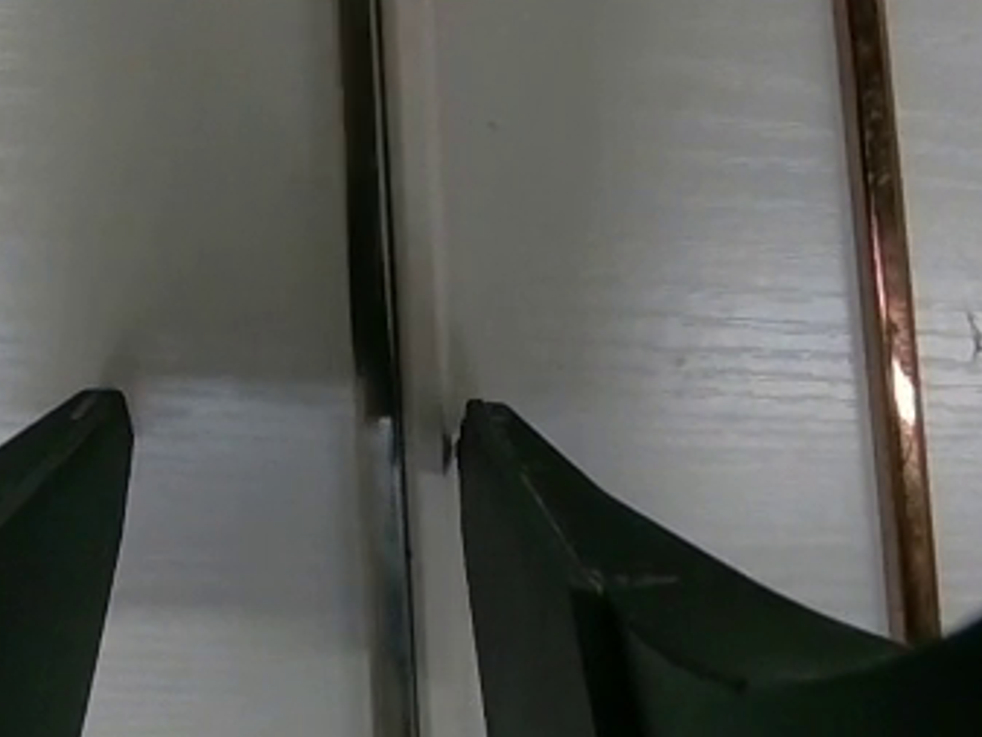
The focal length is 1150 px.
With the gripper as reference, the brown chopstick at (858, 106) sits to the right.
Ignoring sideways offset, the brown chopstick at (858, 106) is ahead of the fingertips along the approach axis by 1 inch.
The silvery chopstick at (362, 164) sits 5 inches from the camera.
